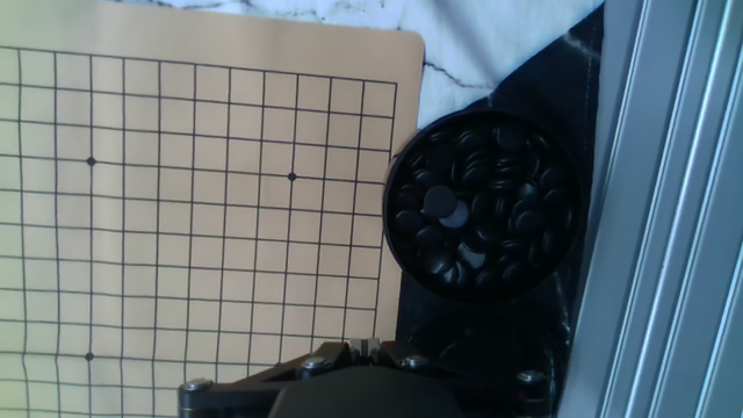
| width of the round black bowl (cm) | 12.9 |
| estimated depth of the round black bowl (cm) | 33.9 |
